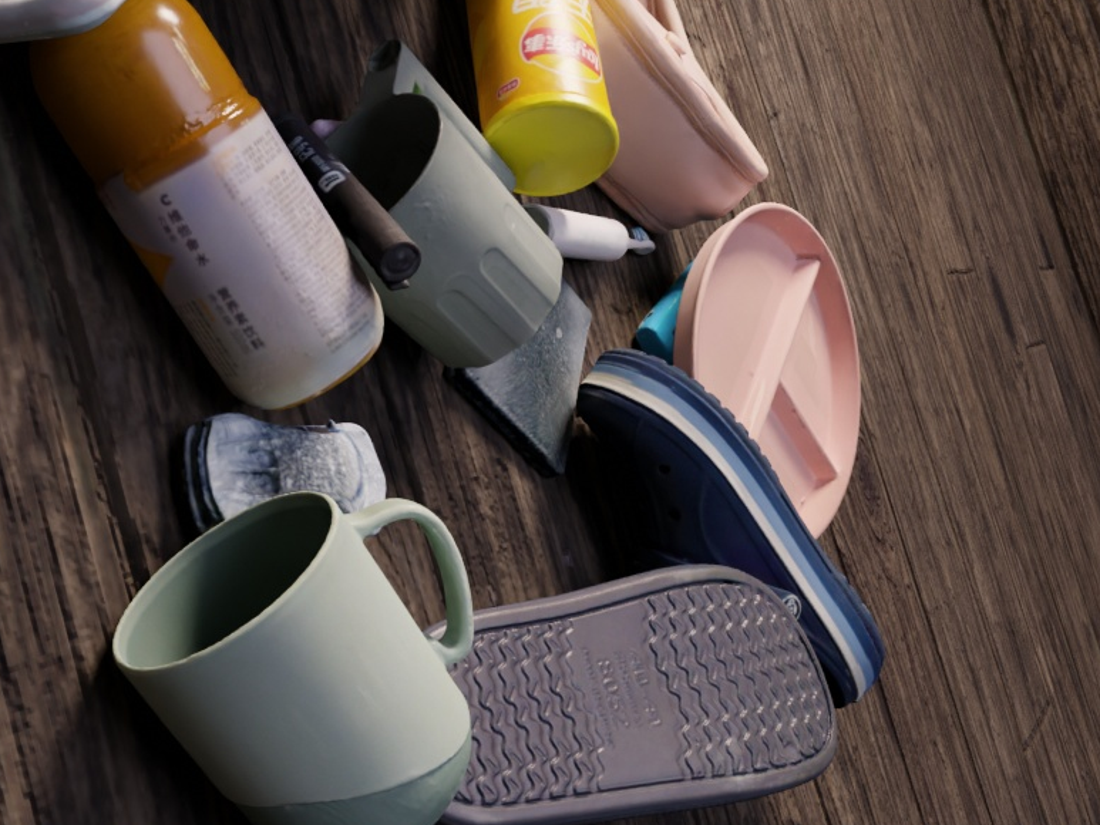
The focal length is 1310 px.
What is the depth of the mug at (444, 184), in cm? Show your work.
Edges: (366, 77), (529, 341)
True size across the view ≈ 14.3 cm
Size in the image = √((529 - 366)² + (341 - 77)²) = 310 px
Depth = focal length × true size / size in the image = 1310 × 14.3 / 310 = 60.4 cm
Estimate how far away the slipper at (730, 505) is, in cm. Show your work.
Edges: (605, 351), (844, 705)
True size across the view ≈ 23.6 cm
Size in the image = √((844 - 605)² + (705 - 351)²) = 427 px
Depth = focal length × true size / size in the image = 1310 × 23.6 / 427 = 72.4 cm
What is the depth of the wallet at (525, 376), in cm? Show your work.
Edges: (466, 400), (589, 307)
True size across the view ≈ 8.2 cm
Size in the image = √((589 - 466)² + (400 - 307)²) = 154 px
Depth = focal length × true size / size in the image = 1310 × 8.2 / 154 = 69.8 cm
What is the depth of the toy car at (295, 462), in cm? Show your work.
Edges: (183, 480), (377, 455)
True size across the view ≈ 7.6 cm
Size in the image = √((377 - 183)² + (480 - 455)²) = 196 px
Depth = focal length × true size / size in the image = 1310 × 7.6 / 196 = 50.8 cm
